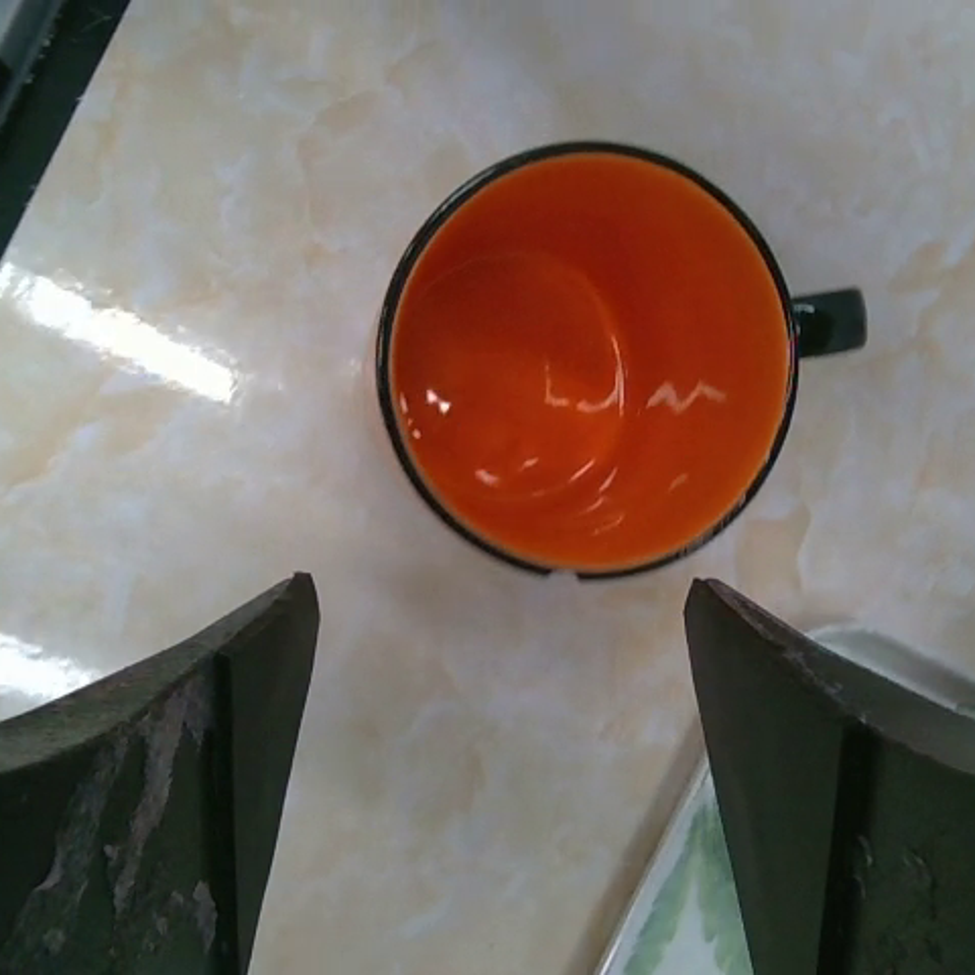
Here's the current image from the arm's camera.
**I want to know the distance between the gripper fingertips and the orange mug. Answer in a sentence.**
I'd put it at 11.3 cm.

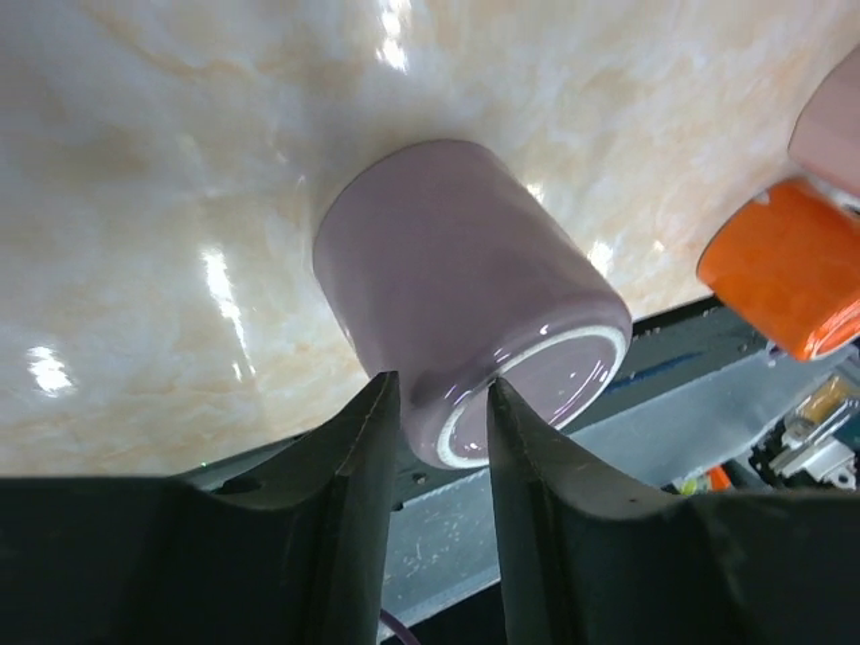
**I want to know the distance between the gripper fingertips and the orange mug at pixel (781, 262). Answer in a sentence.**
I'd put it at 26.5 cm.

